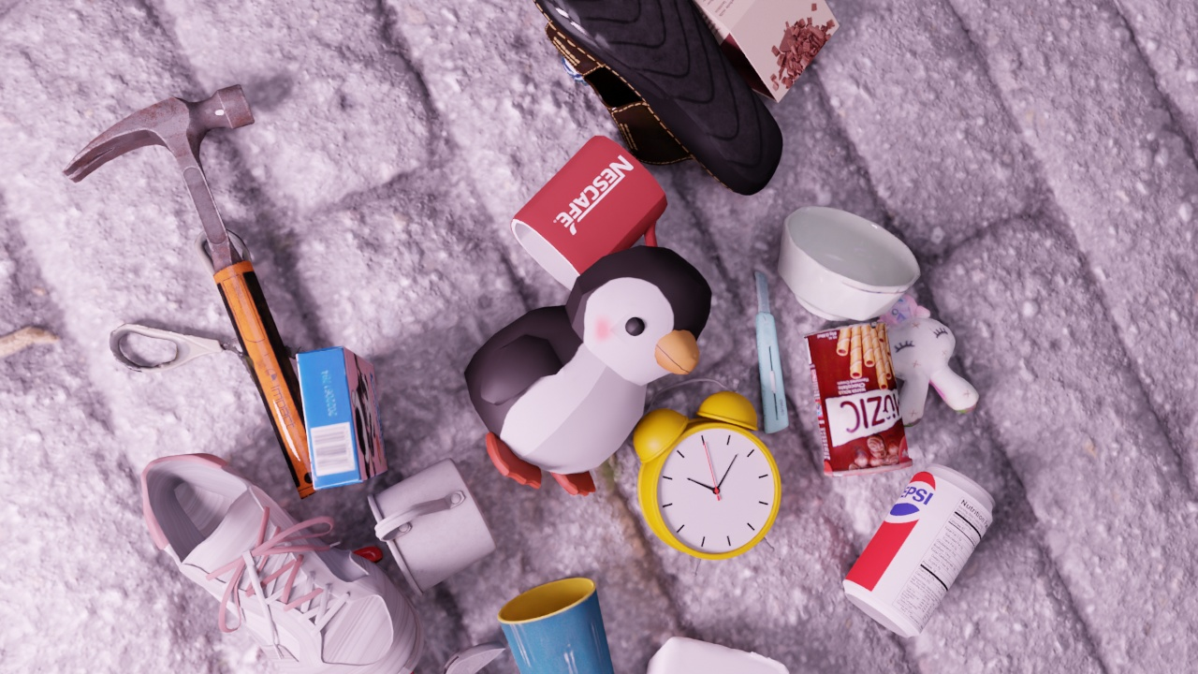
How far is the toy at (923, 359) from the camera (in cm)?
75.3
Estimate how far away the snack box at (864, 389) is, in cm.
72.0
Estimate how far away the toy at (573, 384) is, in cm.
63.3
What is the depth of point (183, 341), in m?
0.659
